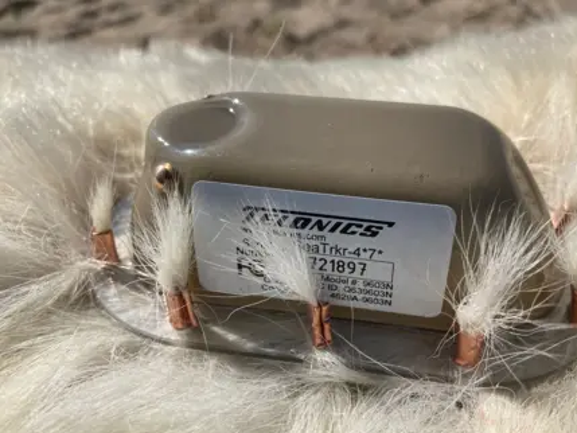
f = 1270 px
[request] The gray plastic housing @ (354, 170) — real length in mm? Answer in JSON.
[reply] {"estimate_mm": 83}
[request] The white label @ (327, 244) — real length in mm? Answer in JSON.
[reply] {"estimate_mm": 53}
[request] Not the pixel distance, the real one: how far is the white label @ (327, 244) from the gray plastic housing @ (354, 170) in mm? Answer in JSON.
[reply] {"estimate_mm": 18}
